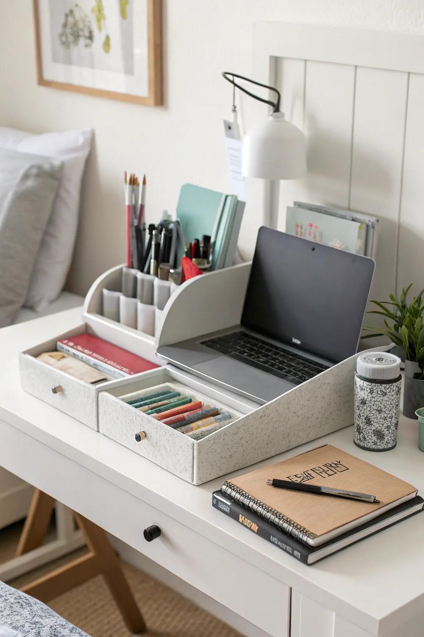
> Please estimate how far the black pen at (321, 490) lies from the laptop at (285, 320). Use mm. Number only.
413
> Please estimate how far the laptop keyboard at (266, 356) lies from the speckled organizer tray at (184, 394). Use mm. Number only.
155
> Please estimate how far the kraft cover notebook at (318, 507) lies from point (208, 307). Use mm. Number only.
495
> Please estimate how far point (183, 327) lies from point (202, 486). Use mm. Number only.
361
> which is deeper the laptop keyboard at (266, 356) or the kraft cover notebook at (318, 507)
laptop keyboard
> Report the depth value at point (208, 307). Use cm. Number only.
181.4
